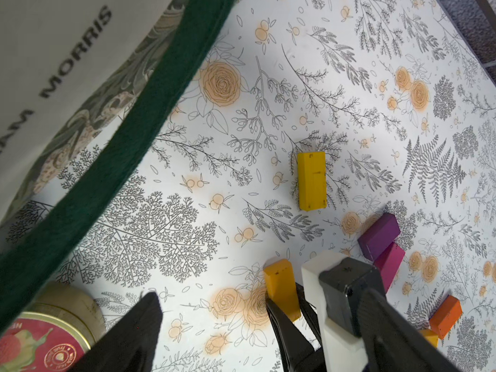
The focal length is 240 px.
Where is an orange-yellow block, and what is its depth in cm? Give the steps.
Position in the image: (279, 274)
Opposite edges: (268, 294), (295, 288)
Apparent size = √((295 − 268)² + (294 − 288)²) = 28 px
Real size ≈ 3.1 cm
Depth = focal length × real size ÷ apparent size = 240 × 3.1 ÷ 28 = 26.6 cm
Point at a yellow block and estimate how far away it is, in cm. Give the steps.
Position in the image: (309, 160)
Opposite edges: (311, 152), (313, 209)
Apparent size = √((313 − 311)² + (209 − 152)²) = 57 px
Real size ≈ 5.8 cm
Depth = focal length × real size ÷ apparent size = 240 × 5.8 ÷ 57 = 24.4 cm
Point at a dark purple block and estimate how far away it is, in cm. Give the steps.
Position in the image: (383, 233)
Opposite edges: (362, 253), (396, 219)
Apparent size = √((396 − 362)² + (253 − 219)²) = 48 px
Real size ≈ 6.2 cm
Depth = focal length × real size ÷ apparent size = 240 × 6.2 ÷ 48 = 31.0 cm
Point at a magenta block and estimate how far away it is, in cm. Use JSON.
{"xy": [390, 259], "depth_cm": 31.6}
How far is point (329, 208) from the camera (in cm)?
28.9
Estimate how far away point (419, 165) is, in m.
0.354
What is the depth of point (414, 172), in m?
0.350
